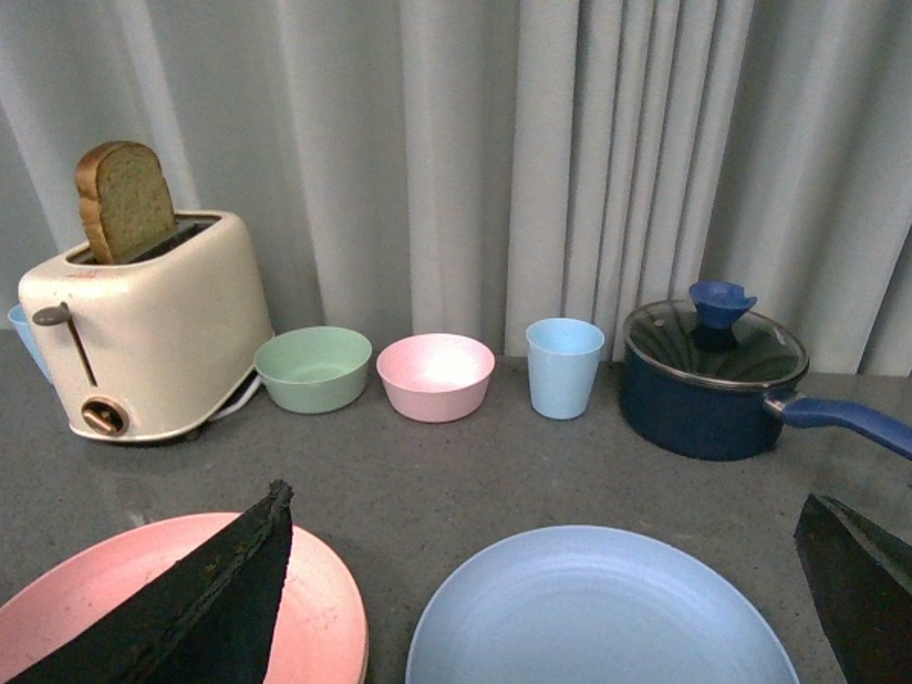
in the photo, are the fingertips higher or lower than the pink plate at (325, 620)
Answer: higher
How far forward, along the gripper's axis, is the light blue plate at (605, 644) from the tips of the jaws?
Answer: 172 mm
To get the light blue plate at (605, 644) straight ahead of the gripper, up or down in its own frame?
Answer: down
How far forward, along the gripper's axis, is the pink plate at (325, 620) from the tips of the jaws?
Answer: 175 mm
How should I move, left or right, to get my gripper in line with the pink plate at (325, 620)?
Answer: left
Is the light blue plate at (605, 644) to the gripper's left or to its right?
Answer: right
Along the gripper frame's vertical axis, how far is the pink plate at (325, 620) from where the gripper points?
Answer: down: 253 mm
